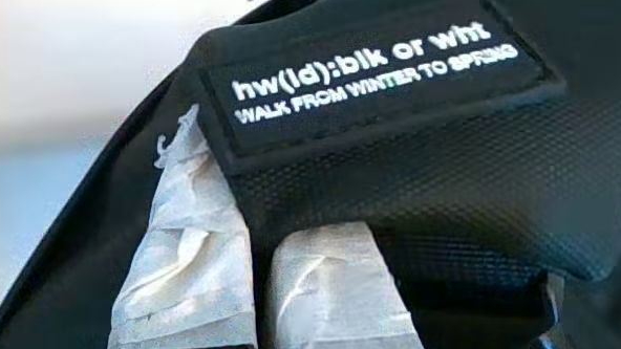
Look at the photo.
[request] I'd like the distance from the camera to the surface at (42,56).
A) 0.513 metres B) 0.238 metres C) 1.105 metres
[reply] A) 0.513 metres
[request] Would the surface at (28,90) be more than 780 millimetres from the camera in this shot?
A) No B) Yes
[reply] A) No
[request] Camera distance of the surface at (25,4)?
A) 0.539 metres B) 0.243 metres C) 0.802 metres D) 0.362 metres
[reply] A) 0.539 metres
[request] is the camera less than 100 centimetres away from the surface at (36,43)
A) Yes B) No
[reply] A) Yes
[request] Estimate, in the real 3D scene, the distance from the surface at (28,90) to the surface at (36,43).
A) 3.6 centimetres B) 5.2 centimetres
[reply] B) 5.2 centimetres
